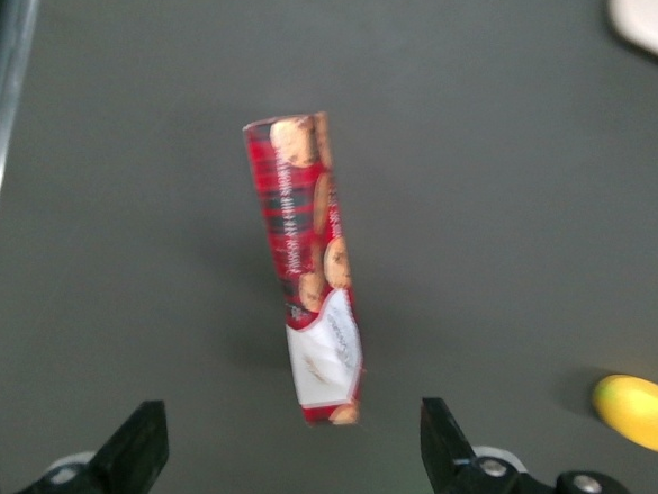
From the lens, the tray @ column 647, row 17 is about 0.327 meters away.
The estimated depth of the spot at pixel column 540, row 484 from the camera is 0.104 meters.
The actual distance between the spot at pixel column 221, row 272 and the tray @ column 647, row 17 is close to 0.392 meters.
Measured from the camera, the farther of the spot at pixel column 306, row 265 and the spot at pixel column 221, row 272 is the spot at pixel column 221, row 272.
